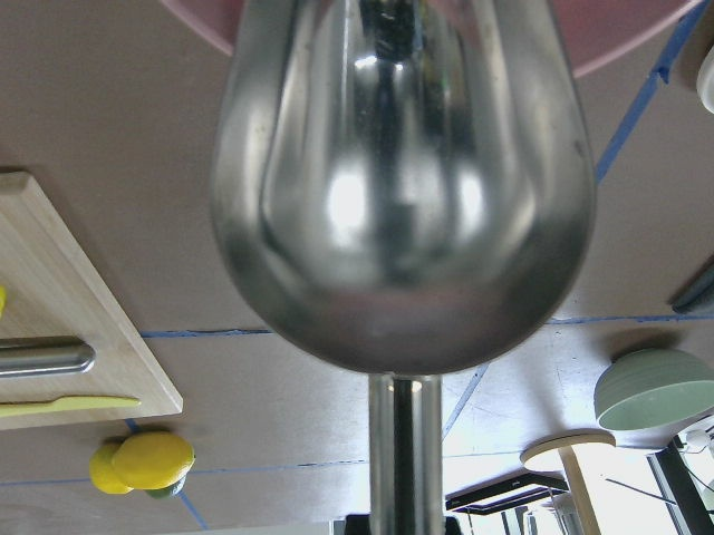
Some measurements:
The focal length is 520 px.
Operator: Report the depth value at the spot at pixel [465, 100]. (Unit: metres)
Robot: about 0.10 m
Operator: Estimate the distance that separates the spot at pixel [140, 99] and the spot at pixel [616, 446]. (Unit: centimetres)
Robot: about 89 cm
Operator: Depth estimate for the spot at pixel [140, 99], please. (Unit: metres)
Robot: about 0.27 m
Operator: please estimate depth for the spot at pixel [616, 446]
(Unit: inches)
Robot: about 34 in
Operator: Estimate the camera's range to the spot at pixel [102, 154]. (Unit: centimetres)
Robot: about 29 cm
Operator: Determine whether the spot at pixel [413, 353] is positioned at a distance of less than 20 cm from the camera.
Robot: yep
